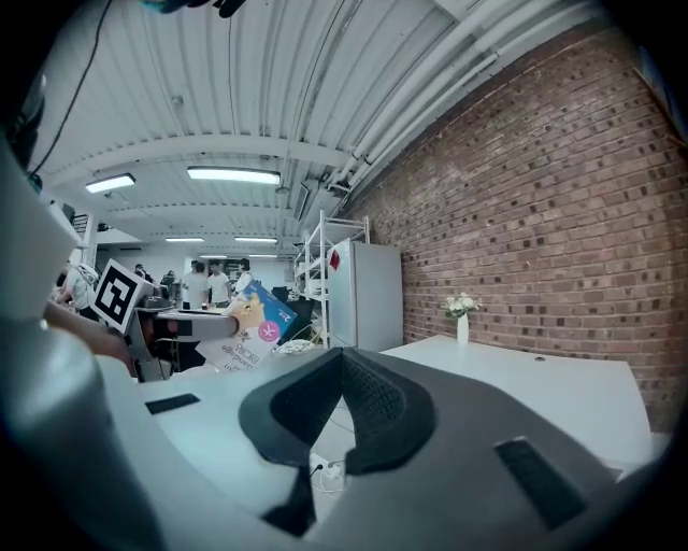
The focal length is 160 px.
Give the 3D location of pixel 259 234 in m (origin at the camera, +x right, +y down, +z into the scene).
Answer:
(-2.543, -1.130, 4.444)

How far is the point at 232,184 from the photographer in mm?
2461

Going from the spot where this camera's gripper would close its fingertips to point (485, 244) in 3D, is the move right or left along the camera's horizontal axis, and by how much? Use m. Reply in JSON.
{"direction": "right", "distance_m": 0.894}

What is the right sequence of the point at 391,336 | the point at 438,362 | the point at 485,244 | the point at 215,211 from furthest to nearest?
the point at 215,211, the point at 391,336, the point at 485,244, the point at 438,362

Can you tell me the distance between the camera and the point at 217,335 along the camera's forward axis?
170 mm

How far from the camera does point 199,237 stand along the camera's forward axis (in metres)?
3.635

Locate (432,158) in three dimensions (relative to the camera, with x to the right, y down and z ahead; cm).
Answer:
(76.2, -99.4, 116.1)

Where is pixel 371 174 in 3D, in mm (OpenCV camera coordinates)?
(359, -1352, 2059)

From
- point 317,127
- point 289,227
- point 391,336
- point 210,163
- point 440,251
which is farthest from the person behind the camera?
point 289,227

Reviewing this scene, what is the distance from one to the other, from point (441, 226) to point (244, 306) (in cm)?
136.3

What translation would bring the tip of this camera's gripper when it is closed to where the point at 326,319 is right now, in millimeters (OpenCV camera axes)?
(-200, 450, 1602)

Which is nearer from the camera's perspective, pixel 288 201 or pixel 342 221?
pixel 342 221

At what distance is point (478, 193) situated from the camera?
849 millimetres

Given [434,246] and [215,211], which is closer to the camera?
[434,246]

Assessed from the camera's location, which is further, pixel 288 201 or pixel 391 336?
pixel 288 201

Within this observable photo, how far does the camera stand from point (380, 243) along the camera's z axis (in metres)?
1.938

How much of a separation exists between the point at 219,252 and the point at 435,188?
5130 mm

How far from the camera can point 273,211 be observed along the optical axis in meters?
3.552

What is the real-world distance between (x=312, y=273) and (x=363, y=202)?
1.437 m

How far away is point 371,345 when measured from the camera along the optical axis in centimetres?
127.6

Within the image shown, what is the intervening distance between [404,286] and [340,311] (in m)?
0.670

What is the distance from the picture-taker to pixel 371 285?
1.324 m

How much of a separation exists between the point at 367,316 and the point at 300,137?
225.7cm

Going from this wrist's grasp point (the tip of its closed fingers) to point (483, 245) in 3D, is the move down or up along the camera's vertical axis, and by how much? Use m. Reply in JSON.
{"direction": "up", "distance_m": 0.221}

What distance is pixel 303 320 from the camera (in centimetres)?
207.7

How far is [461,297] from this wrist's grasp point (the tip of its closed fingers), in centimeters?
109.1

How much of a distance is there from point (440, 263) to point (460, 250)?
0.641ft
